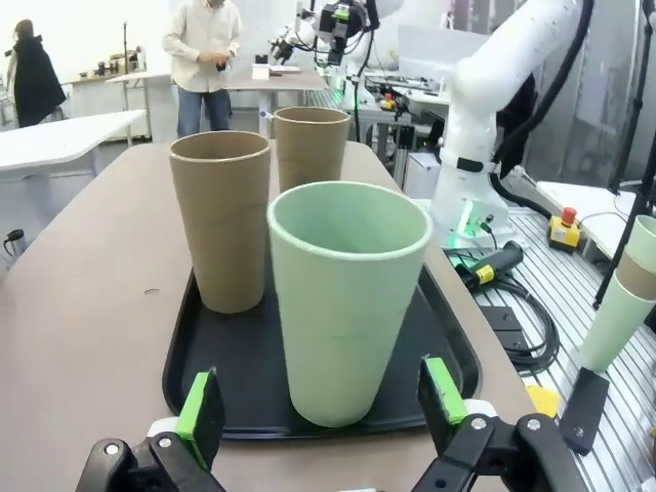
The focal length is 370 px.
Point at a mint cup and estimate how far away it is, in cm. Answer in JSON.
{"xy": [349, 297], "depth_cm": 17.2}
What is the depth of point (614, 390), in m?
0.431
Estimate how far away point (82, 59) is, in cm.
334.0
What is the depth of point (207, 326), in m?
0.330
